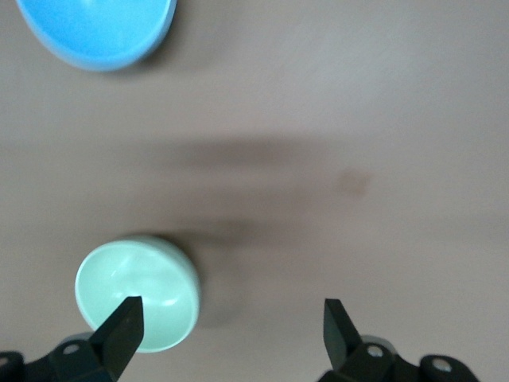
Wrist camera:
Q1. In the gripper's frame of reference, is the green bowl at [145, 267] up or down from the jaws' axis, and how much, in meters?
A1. Down 0.048 meters

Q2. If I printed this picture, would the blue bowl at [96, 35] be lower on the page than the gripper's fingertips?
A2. No

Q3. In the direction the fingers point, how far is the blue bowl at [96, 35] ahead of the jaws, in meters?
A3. 0.137 meters

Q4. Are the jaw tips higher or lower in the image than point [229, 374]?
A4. Higher

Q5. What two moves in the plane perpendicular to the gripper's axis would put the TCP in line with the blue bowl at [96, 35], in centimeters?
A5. Left 13.3 centimeters, then up 18.8 centimeters

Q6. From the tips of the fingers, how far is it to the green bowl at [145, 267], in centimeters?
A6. 22.4 centimeters

